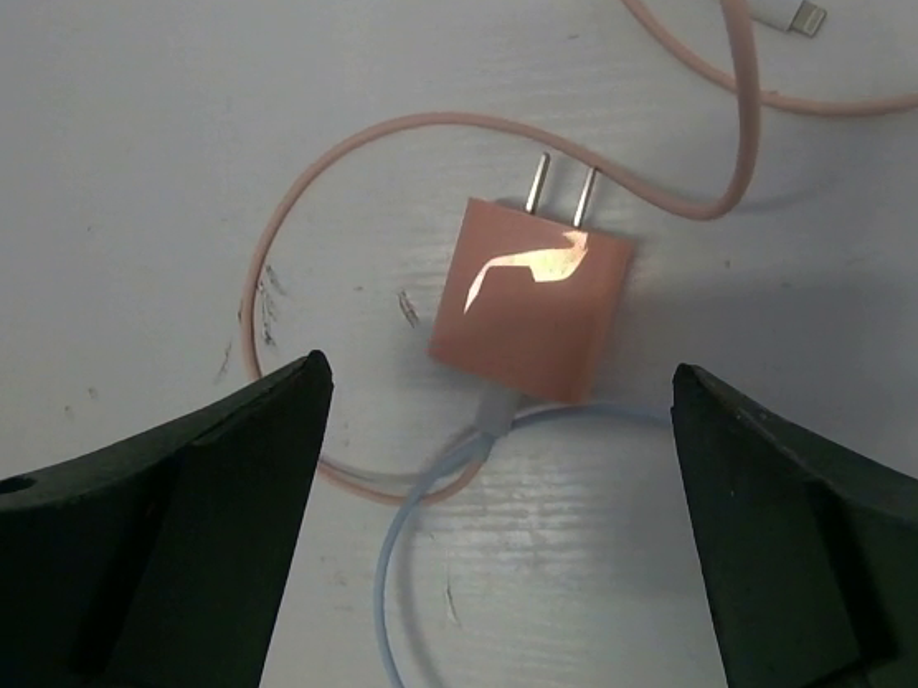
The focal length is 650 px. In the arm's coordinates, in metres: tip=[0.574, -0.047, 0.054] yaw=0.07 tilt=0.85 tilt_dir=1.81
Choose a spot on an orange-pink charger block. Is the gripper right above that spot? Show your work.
Orange-pink charger block: pixel (532, 302)
Going straight down, the gripper lands at: (502, 374)
Gap right in the picture ≈ 0.007 m
Gap up in the picture ≈ 0.018 m
Picture right, in the arm's axes = (cos(yaw), sin(yaw)) = (cos(0.07), sin(0.07)) = (0.998, 0.070)
Picture up, in the arm's axes = (-sin(yaw), cos(yaw)) = (-0.070, 0.998)
Move = gap right × picture right + gap up × picture up = 0.007 × (0.998, 0.070) + 0.018 × (-0.070, 0.998) = (0.006, 0.018) m
Target = tip + move = (0.574, -0.047) + (0.006, 0.018) = (0.580, -0.029) m
Length of the move = √(0.006² + 0.018²) = 0.019 m
Lined up (within 0.02 m)? 0.019 < 0.02, so yes
